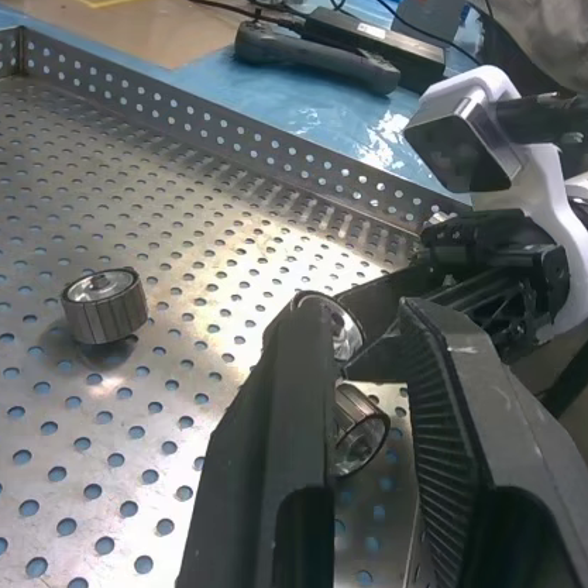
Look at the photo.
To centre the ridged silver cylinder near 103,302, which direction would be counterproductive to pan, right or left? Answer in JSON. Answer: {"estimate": "right"}
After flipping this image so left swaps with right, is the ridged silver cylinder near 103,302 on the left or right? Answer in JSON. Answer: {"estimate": "right"}
